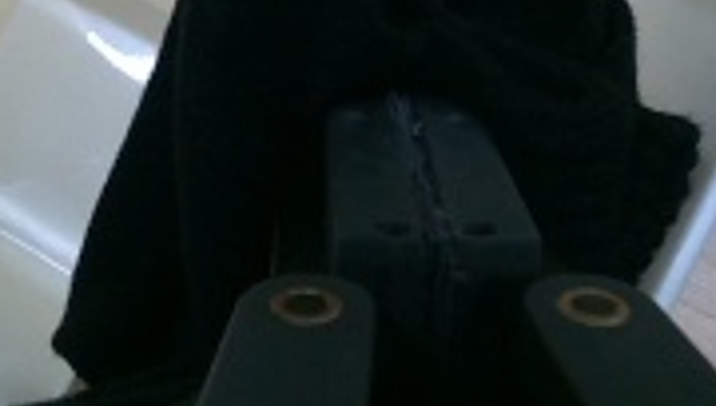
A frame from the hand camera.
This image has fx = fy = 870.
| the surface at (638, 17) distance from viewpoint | 17.4 centimeters |
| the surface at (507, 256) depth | 7.8 centimeters |
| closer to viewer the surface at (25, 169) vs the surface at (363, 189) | the surface at (363, 189) |
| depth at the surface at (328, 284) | 7.4 centimeters |
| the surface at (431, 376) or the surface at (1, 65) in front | the surface at (431, 376) |
